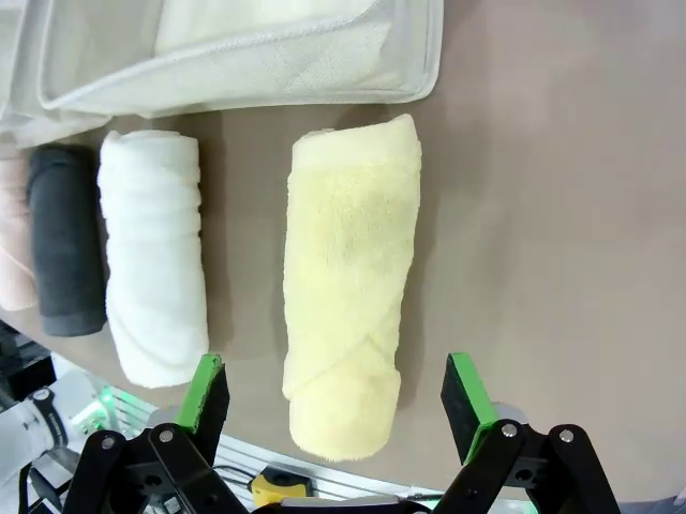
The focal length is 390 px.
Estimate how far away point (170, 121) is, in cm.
31.1
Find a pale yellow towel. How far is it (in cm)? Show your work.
Position in the image: (348, 269)
Opposite edges: (282, 283), (405, 289)
Size in the image = √((405 - 282)² + (289 - 283)²) = 123 px
Physical size ≈ 7.4 cm
Depth = focal length · physical size / size in the image = 390 · 7.4 / 123 = 23.5 cm
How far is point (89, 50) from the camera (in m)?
0.247
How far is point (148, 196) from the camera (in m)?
0.257
